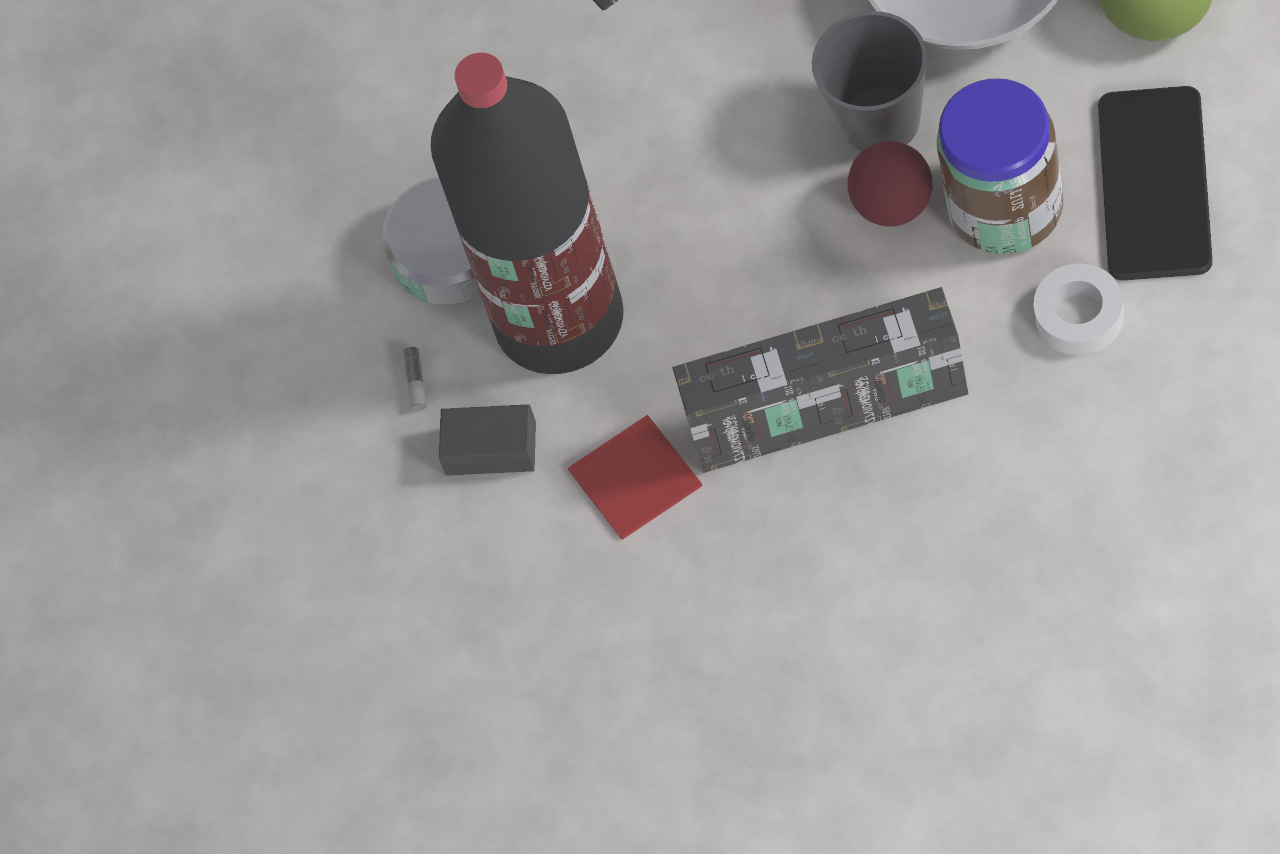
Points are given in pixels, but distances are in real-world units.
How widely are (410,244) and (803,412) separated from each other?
11.83 inches

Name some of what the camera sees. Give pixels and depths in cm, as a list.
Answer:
- tile [635, 477]: 312.8 cm
- cup [872, 77]: 322.8 cm

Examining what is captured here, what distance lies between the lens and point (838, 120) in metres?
3.189

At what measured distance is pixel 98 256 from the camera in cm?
326.7

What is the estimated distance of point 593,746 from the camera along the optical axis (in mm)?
3050

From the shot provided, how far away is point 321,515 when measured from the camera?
10.343ft

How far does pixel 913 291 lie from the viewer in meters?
3.166

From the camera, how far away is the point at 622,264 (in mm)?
3207

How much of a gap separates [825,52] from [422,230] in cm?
29.3

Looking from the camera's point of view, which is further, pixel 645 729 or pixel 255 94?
pixel 255 94

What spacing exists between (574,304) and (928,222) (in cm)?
25.5

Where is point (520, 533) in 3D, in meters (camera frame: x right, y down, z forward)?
(-0.078, 0.069, 3.126)

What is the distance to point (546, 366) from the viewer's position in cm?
316.7

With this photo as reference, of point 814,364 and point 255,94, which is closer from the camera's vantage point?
point 814,364

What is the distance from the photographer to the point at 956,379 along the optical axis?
3.103 meters

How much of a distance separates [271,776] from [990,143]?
613 mm

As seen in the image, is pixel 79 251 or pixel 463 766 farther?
pixel 79 251

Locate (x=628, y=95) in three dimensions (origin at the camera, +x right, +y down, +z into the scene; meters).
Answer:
(-0.008, -0.225, 3.266)
